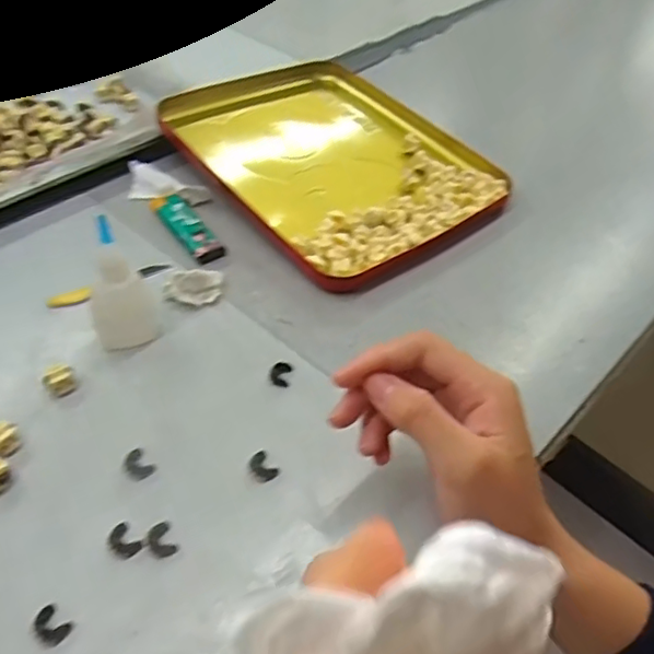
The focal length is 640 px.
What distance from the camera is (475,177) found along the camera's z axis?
1.709 feet

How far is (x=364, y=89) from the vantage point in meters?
0.604

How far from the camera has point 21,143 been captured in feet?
1.720

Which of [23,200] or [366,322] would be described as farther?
[23,200]

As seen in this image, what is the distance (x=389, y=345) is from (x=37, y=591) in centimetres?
19.4

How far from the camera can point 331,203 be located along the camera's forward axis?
0.500m

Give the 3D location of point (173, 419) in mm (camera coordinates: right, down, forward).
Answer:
(-86, 52, 359)

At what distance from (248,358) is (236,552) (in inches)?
4.82

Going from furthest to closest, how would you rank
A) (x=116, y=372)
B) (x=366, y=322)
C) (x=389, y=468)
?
(x=366, y=322)
(x=116, y=372)
(x=389, y=468)

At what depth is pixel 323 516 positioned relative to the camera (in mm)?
322

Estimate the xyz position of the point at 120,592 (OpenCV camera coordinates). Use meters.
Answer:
(-0.093, 0.120, 0.291)

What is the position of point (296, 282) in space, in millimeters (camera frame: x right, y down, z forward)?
(-21, -31, 443)

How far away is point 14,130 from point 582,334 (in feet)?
1.525

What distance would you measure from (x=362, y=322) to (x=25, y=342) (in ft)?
0.692

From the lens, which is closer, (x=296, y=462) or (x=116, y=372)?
(x=296, y=462)

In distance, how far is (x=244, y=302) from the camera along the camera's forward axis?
16.83 inches

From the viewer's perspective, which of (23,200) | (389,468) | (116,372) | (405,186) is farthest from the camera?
(405,186)

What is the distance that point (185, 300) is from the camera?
41.8 centimetres

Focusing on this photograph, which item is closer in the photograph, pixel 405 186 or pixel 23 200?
pixel 23 200

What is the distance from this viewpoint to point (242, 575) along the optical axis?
11.82 inches

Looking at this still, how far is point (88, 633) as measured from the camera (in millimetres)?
277

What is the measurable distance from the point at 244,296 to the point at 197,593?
0.649 ft

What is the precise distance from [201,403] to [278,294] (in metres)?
0.101
